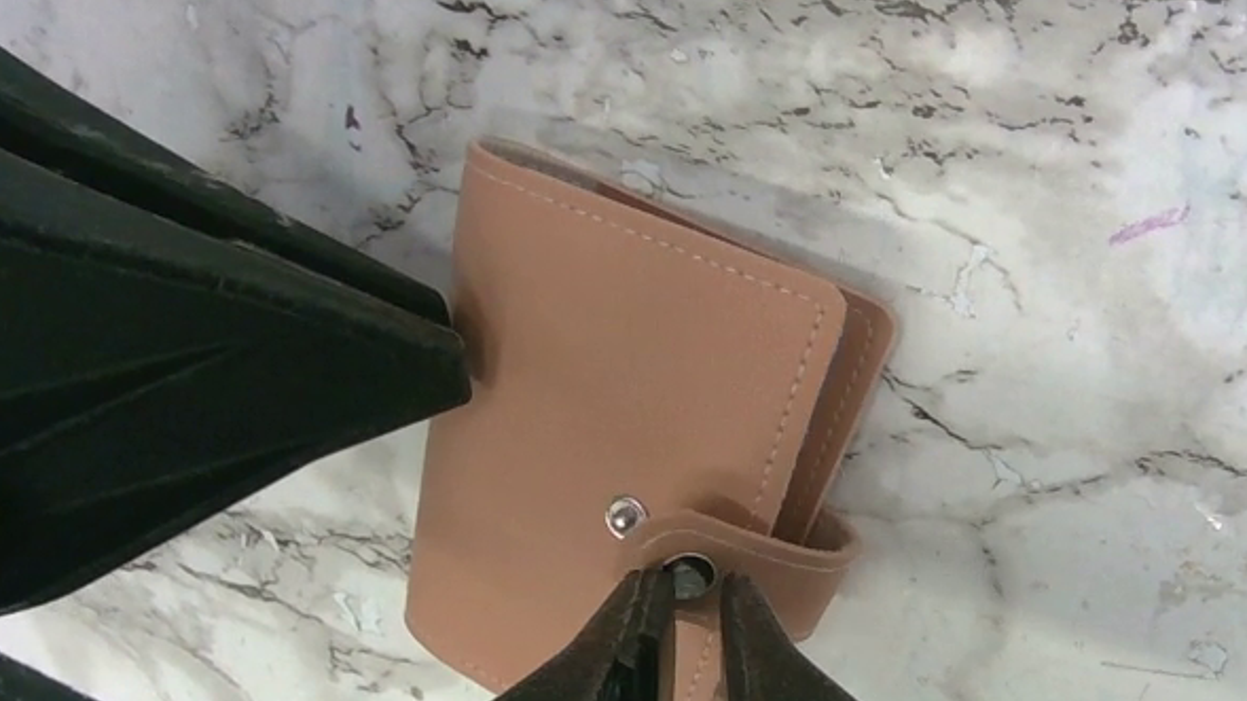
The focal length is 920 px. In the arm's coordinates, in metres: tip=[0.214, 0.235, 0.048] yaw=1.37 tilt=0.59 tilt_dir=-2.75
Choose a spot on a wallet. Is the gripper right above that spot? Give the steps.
Wallet: at (674, 361)
Going straight down, the gripper lands at: (706, 579)
Offset right in the picture ≈ -0.007 m
Offset up in the picture ≈ 0.035 m
Picture right, in the arm's axes = (cos(yaw), sin(yaw)) = (cos(1.37), sin(1.37)) = (0.199, 0.980)
Picture up, in the arm's axes = (-sin(yaw), cos(yaw)) = (-0.980, 0.199)
Move = offset right · picture right + offset up · picture up = -0.007 · (0.199, 0.980) + 0.035 · (-0.980, 0.199) = (-0.036, 0.000) m
Goal = tip + move = (0.214, 0.235) + (-0.036, 0.000) = (0.178, 0.235) m
Distance to move = √((-0.036)² + 0.000²) = 0.036 m
Lined up (within 0.02 m)? 0.036 ≥ 0.02, so no
